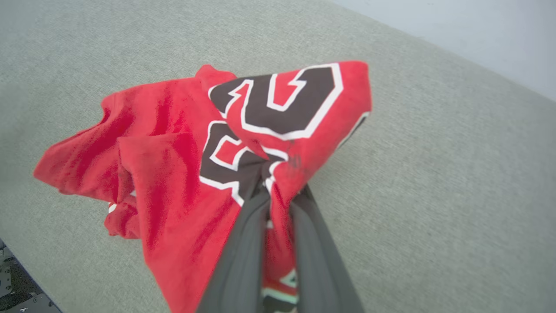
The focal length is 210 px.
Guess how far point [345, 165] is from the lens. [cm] 20.4
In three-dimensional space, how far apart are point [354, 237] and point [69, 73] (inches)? 14.6
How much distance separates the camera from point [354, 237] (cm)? 18.1
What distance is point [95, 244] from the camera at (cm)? 18.7
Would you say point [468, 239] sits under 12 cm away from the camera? nope
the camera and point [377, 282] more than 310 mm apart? nope
